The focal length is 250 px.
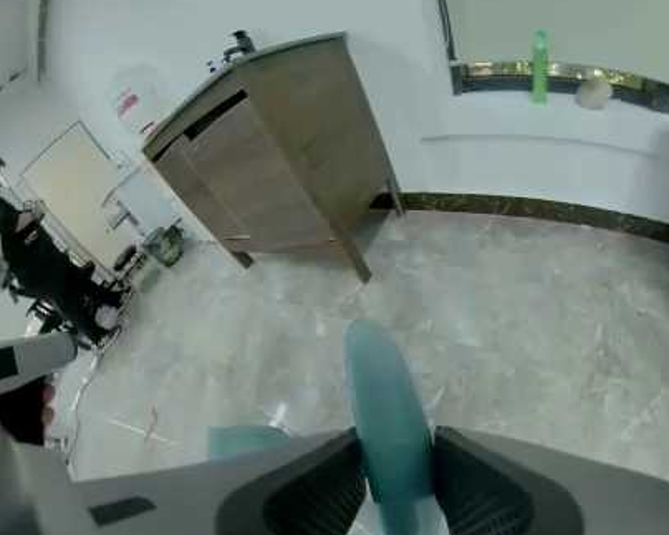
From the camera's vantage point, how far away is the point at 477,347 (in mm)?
588

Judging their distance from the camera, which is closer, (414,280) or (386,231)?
(414,280)

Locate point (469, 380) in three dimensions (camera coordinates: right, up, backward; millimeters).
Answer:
(341, -288, -538)

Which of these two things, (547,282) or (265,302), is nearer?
(547,282)

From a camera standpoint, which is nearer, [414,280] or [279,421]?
[279,421]

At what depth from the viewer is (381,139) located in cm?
97.3

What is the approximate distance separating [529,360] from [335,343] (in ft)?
1.95

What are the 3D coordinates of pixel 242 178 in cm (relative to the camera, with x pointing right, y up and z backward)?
(-28.3, 27.2, -77.4)

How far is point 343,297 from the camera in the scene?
0.94 m

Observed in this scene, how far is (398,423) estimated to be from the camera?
84mm

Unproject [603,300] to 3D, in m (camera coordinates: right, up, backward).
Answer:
(0.797, -0.066, -0.479)

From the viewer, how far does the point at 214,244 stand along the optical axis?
1.91 metres

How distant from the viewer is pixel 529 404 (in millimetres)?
422

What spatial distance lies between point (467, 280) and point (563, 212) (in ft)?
1.65

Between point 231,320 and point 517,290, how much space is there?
1.18 metres

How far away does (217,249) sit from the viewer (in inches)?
71.22

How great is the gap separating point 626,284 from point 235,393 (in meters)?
1.42

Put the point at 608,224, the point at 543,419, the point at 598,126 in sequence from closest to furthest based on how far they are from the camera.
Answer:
the point at 543,419 < the point at 598,126 < the point at 608,224

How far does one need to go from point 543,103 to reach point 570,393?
891 mm

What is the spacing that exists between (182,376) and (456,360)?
115.8 centimetres

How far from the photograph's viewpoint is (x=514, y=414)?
425 mm

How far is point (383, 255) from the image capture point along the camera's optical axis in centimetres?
101.2

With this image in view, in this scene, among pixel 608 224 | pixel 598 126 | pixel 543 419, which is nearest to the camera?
pixel 543 419
